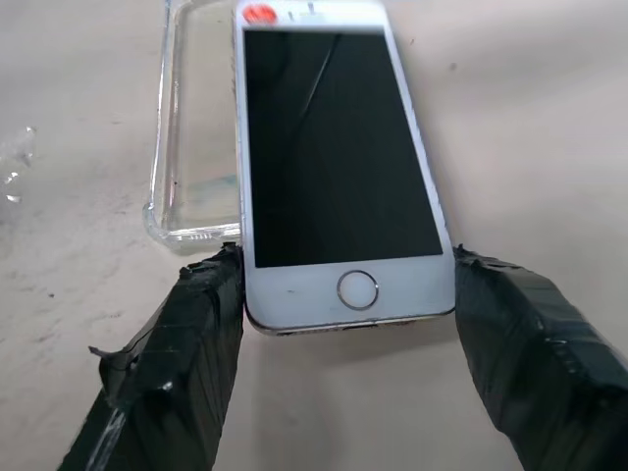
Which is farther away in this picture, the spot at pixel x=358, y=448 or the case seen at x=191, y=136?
the case seen at x=191, y=136

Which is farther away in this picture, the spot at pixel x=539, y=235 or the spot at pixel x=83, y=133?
the spot at pixel x=83, y=133

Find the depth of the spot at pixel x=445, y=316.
around 10.7 cm

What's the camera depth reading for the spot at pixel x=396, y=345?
around 10.6 cm

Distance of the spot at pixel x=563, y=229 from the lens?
around 11.3 cm

